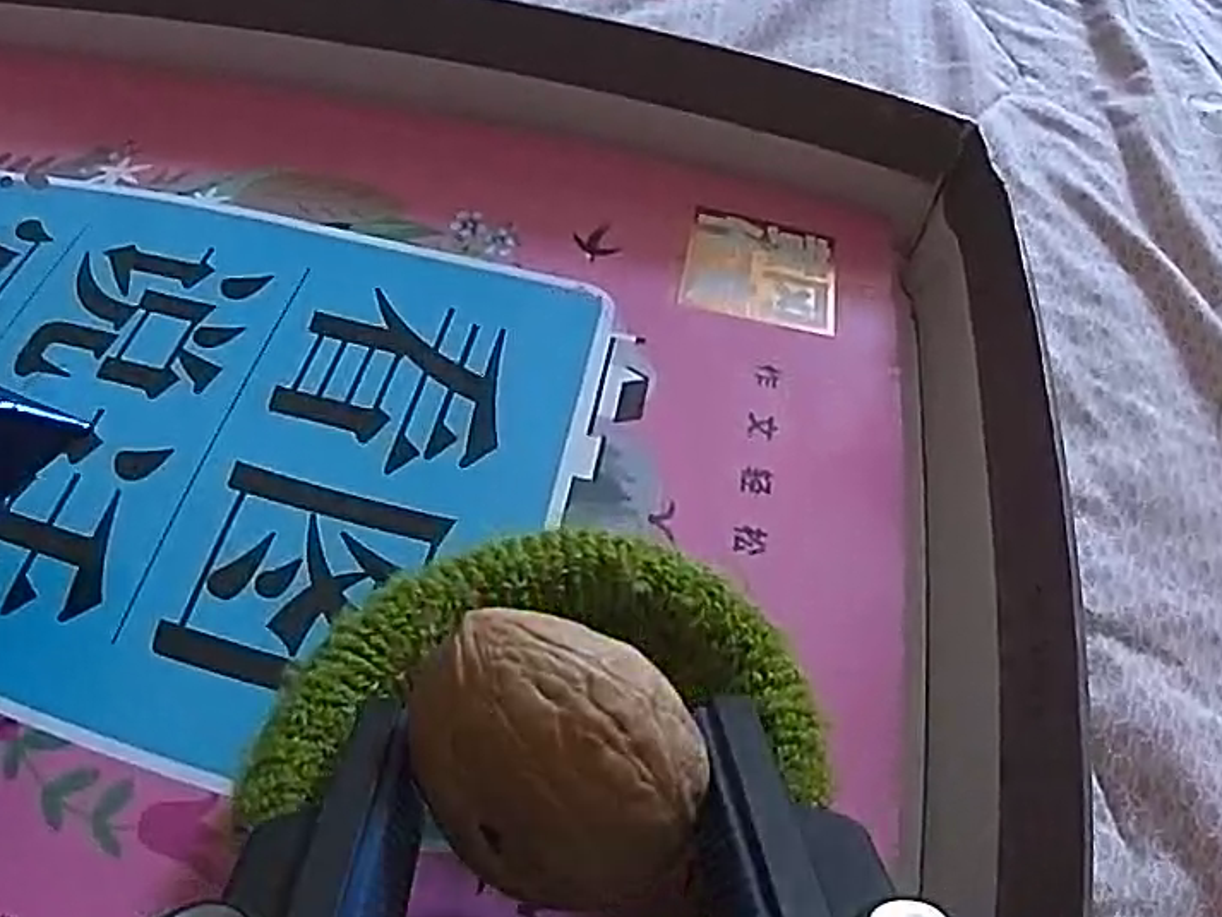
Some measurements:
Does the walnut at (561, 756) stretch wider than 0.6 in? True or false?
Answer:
True
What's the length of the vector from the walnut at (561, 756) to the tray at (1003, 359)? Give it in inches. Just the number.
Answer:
4.8
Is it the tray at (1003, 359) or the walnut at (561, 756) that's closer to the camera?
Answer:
walnut
